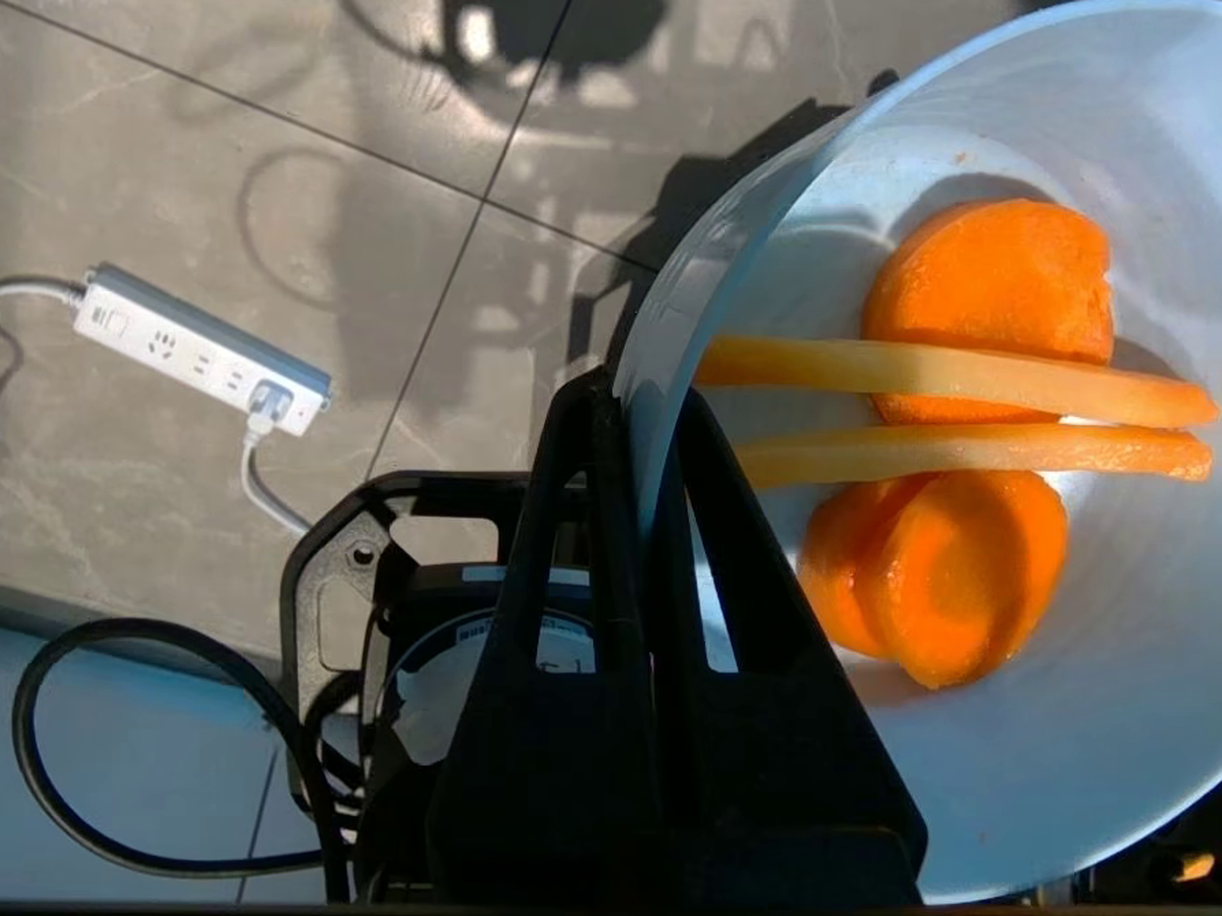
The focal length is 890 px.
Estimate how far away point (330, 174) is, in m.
0.695
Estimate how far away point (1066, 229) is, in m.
0.200
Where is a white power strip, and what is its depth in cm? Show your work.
Position in the image: (133, 319)
Edge pixels: (85, 294), (319, 411)
Apparent size = sqrt((319 - 85)^2 + (411 - 294)^2) = 262 px
Real size: about 20.9 cm
Depth = focal length * real size / apparent size = 890 * 20.9 / 262 = 71.0 cm
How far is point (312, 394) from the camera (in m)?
0.779
